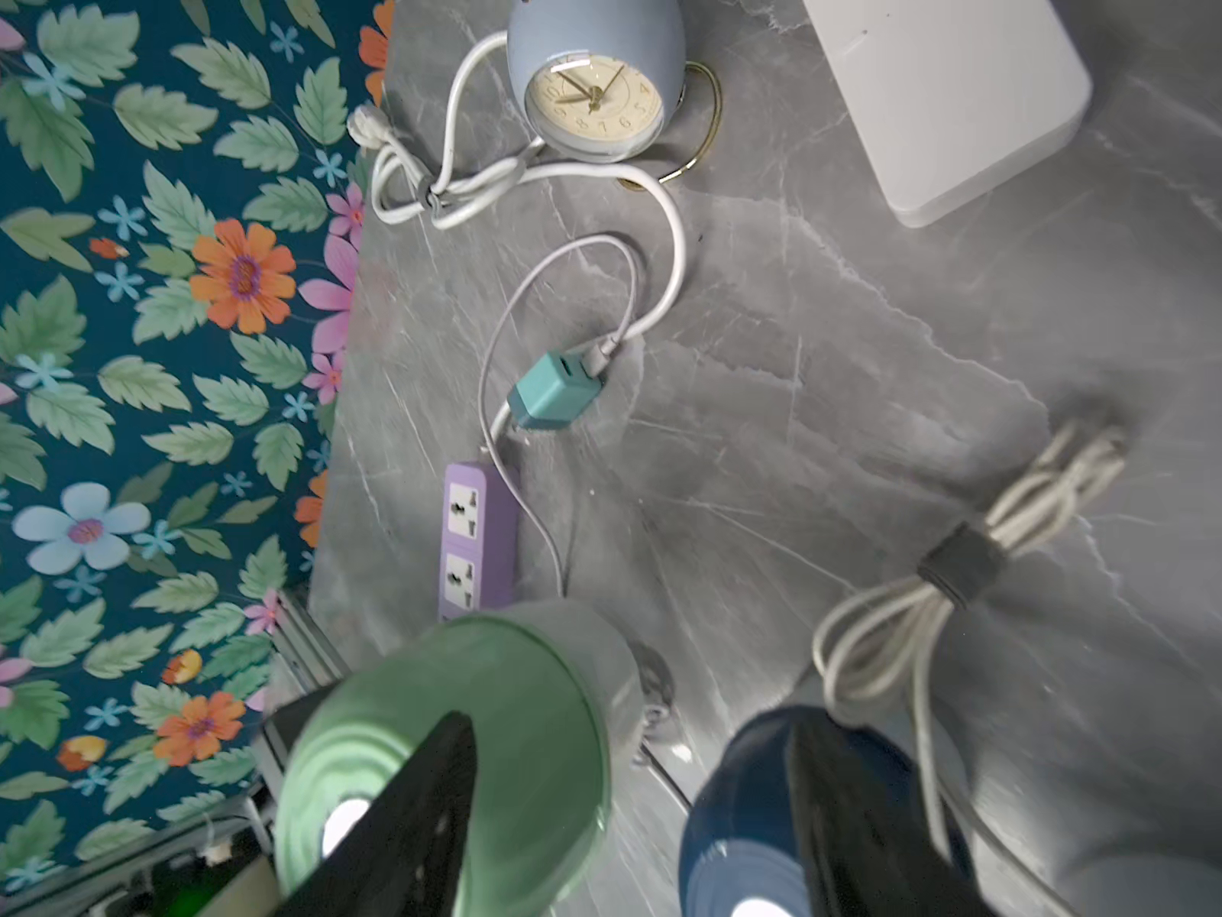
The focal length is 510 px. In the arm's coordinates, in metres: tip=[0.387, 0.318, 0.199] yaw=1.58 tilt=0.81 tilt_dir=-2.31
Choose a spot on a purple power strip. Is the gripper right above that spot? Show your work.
Purple power strip: at (478, 539)
Going straight down, the gripper lands at: (859, 582)
Gap right in the picture ≈ -0.242 m
Gap up in the picture ≈ 0.002 m
Picture right, in the arm's axes = (cos(yaw), sin(yaw)) = (cos(1.58), sin(1.58)) = (-0.009, 1.000)
Picture up, in the arm's axes = (-sin(yaw), cos(yaw)) = (-1.000, -0.009)
Move = gap right × picture right + gap up × picture up = -0.242 × (-0.009, 1.000) + 0.002 × (-1.000, -0.009) = (0.000, -0.242) m
Target = tip + move = (0.387, 0.318) + (0.000, -0.242) = (0.387, 0.076) m
Length of the move = √(0.000² + (-0.242)²) = 0.242 m
Lined up (within 0.02 m)? 0.242 ≥ 0.02, so no
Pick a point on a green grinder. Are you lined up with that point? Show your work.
Green grinder: at (519, 714)
Going straight down, the gripper lands at: (859, 582)
Gap right in the picture ≈ -0.060 m
Gap up in the picture ≈ -0.021 m
Picture right, in the arm's axes = (cos(yaw), sin(yaw)) = (cos(1.58), sin(1.58)) = (-0.009, 1.000)
Picture up, in the arm's axes = (-sin(yaw), cos(yaw)) = (-1.000, -0.009)
Move = gap right × picture right + gap up × picture up = -0.060 × (-0.009, 1.000) + (-0.021) × (-1.000, -0.009) = (0.022, -0.060) m
Target = tip + move = (0.387, 0.318) + (0.022, -0.060) = (0.409, 0.258) m
Length of the move = √(0.022² + (-0.060)²) = 0.064 m
Lined up (within 0.02 m)? 0.064 ≥ 0.02, so no
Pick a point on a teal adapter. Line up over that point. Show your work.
Teal adapter: at (554, 393)
Going straight down, the gripper lands at: (859, 582)
Gap right in the picture ≈ -0.156 m
Gap up in the picture ≈ 0.091 m
Picture right, in the arm's axes = (cos(yaw), sin(yaw)) = (cos(1.58), sin(1.58)) = (-0.009, 1.000)
Picture up, in the arm's axes = (-sin(yaw), cos(yaw)) = (-1.000, -0.009)
Move = gap right × picture right + gap up × picture up = -0.156 × (-0.009, 1.000) + 0.091 × (-1.000, -0.009) = (-0.090, -0.157) m
Target = tip + move = (0.387, 0.318) + (-0.090, -0.157) = (0.297, 0.161) m
Length of the move = √((-0.090)² + (-0.157)²) = 0.181 m
Already lined up (within 0.02 m)? 0.181 ≥ 0.02, so no
